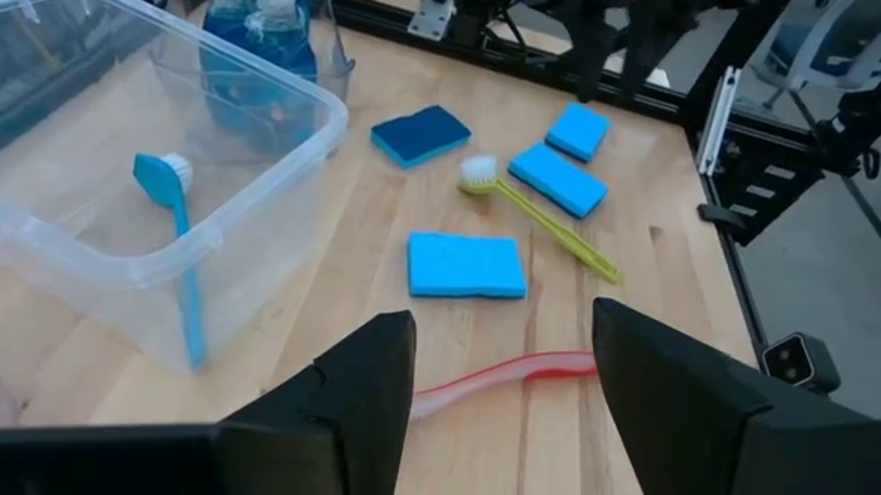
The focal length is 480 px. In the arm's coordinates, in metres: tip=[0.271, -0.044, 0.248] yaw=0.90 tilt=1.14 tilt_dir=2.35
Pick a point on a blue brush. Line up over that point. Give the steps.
Blue brush: pixel (192, 309)
Spot straight below the gripper: below the image
Error right in the image: about -0.126 m
Error up in the image: about 0.106 m
Image right, in the arm's axes = (cos(yaw), sin(yaw)) = (cos(0.90), sin(0.90)) = (0.622, 0.783)
Image up, in the arm's axes = (-sin(yaw), cos(yaw)) = (-0.783, 0.622)
Move = error right * image right + error up * image up = -0.126 * (0.622, 0.783) + 0.106 * (-0.783, 0.622) = (-0.161, -0.033) m
Target = tip + move = (0.271, -0.044) + (-0.161, -0.033) = (0.110, -0.077) m
Length of the move = sqrt((-0.161)^2 + (-0.033)^2) = 0.164 m
Lined up to begin with (within 0.02 m)? 0.164 >= 0.02, so no
